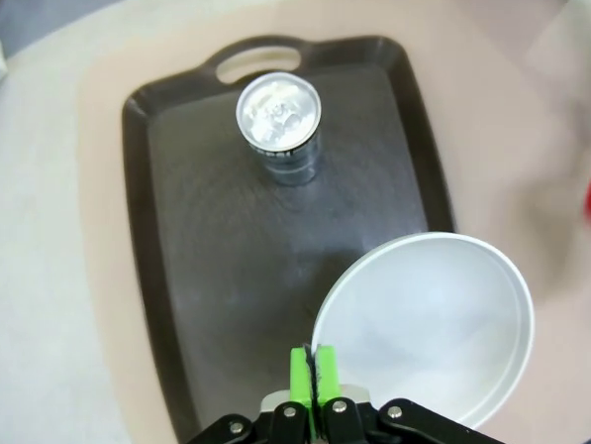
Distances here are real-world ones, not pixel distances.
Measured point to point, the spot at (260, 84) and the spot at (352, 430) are 186 millimeters apart.
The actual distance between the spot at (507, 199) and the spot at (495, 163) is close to 38 millimeters.
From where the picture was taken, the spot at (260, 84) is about 204 millimeters away.
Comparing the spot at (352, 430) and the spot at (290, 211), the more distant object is the spot at (290, 211).
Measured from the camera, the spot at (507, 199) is 313 millimeters away.
